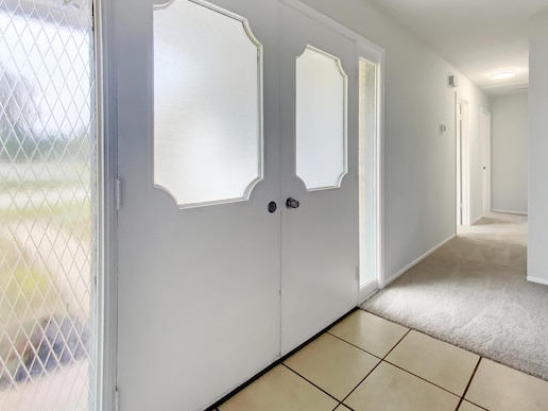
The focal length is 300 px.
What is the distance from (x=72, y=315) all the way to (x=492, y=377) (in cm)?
204

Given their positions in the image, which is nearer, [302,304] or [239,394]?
[239,394]

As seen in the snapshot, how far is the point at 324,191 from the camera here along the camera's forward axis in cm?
204

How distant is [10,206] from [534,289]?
3651mm

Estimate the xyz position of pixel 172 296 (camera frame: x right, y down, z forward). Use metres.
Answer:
(-0.44, 0.39, 1.37)

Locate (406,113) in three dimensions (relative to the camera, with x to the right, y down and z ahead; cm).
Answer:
(135, -94, 288)

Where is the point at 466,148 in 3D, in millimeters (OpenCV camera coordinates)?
(3302, -983, 4802)

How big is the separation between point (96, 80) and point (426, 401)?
2.03m

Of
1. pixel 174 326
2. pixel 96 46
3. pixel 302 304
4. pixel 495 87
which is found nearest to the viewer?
pixel 96 46

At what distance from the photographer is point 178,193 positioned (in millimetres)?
1377

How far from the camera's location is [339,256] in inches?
87.2

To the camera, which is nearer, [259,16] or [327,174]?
[259,16]

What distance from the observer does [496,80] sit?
15.0 feet

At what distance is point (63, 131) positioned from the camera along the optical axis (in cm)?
110

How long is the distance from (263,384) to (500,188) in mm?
6730

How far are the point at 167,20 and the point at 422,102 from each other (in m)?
2.86

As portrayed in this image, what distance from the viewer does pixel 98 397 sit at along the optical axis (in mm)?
1226

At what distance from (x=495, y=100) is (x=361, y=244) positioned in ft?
19.0

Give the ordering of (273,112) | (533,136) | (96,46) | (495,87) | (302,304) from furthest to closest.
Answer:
(495,87), (533,136), (302,304), (273,112), (96,46)

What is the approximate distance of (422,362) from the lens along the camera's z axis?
175 centimetres

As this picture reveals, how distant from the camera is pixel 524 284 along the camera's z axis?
8.82 feet

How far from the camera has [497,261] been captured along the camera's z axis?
10.7ft

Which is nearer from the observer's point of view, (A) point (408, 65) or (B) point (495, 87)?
(A) point (408, 65)
